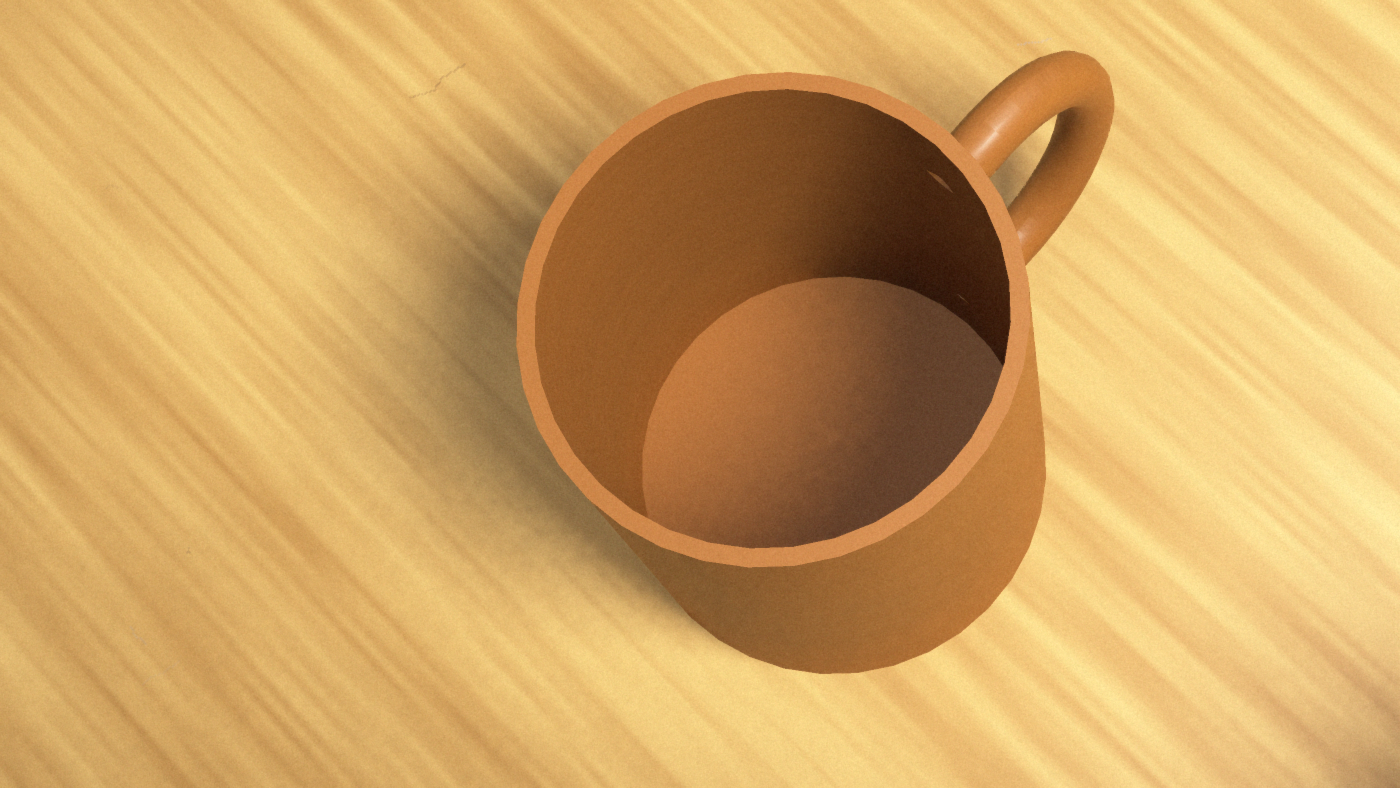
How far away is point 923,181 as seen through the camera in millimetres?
434

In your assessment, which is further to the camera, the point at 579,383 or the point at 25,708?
the point at 25,708

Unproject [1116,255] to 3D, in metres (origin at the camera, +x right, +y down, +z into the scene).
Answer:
(0.083, -0.027, 0.507)

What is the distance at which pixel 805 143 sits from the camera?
0.439m

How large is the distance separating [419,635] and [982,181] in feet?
0.541

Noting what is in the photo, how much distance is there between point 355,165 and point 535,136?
3.9 centimetres

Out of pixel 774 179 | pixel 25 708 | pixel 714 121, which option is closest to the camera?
pixel 714 121

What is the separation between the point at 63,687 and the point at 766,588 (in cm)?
17.7

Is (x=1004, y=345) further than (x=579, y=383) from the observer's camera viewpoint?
Yes

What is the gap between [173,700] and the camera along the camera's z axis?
513mm

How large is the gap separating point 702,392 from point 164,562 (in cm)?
11.6

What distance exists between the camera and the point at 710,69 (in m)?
0.531

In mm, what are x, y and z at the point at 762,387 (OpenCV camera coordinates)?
(12, -1, 507)

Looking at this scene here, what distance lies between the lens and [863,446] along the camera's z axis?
1.642ft

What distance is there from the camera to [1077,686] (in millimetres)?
486

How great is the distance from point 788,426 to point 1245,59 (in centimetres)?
11.8

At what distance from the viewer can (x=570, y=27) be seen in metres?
0.539

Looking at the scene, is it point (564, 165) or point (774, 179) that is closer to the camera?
point (774, 179)

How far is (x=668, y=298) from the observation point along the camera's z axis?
0.484 m

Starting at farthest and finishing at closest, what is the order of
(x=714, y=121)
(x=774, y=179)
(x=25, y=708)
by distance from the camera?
(x=25, y=708) > (x=774, y=179) > (x=714, y=121)

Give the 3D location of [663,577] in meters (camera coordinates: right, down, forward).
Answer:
(-0.006, 0.032, 0.444)

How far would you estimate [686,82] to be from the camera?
0.531 m

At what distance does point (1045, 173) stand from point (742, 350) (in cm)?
7.3
